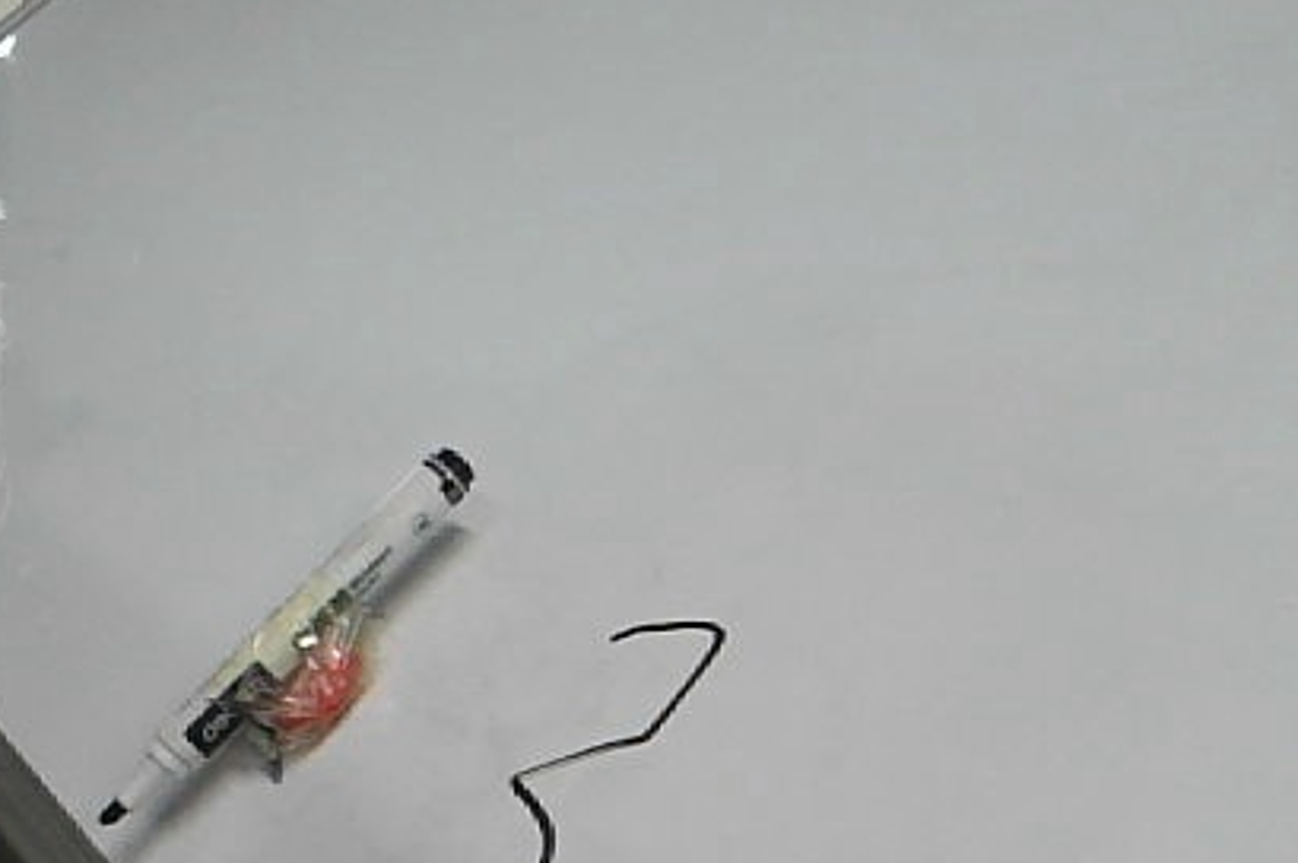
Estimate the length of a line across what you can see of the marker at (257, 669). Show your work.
Physical span ~ 13.7 cm
Edges: (103, 824), (465, 462)
Span in pixels = sqrt((465 - 103)**2 + (824 - 462)**2) = 512 px
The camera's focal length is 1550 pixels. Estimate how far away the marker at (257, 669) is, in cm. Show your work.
Depth = focal length * physical span / span in pixels = 1550 * 13.7 / 512 = 41.5 cm
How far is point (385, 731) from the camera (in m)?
0.411
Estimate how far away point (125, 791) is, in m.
0.410
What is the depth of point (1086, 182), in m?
0.420
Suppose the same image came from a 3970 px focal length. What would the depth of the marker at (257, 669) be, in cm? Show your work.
Depth = focal length * physical span / span in pixels = 3970 * 13.7 / 512 = 106.2 cm
